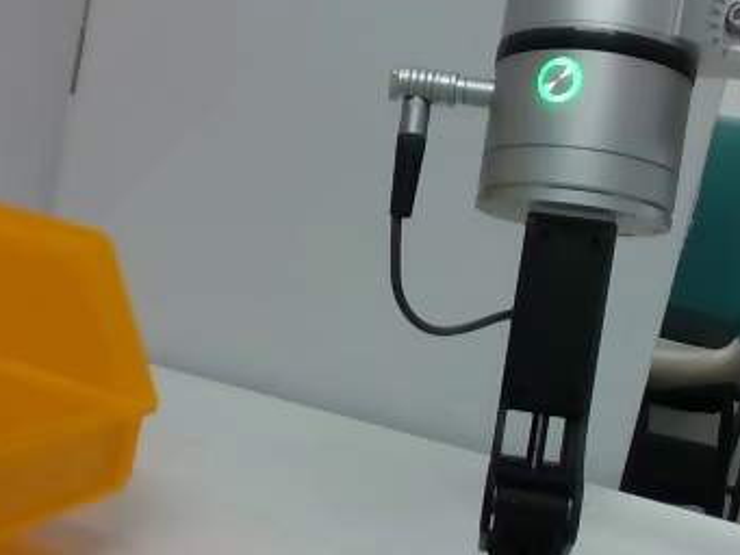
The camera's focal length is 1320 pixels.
front-most of the spot at <435, 506>, the spot at <541, 81> - The spot at <541, 81>
the spot at <654, 449> camera range - 227.6cm
depth at the spot at <278, 497> - 62.9cm
the spot at <463, 157> vs the spot at <59, 486> nearer - The spot at <59, 486>
the spot at <257, 254> camera depth - 83.8cm
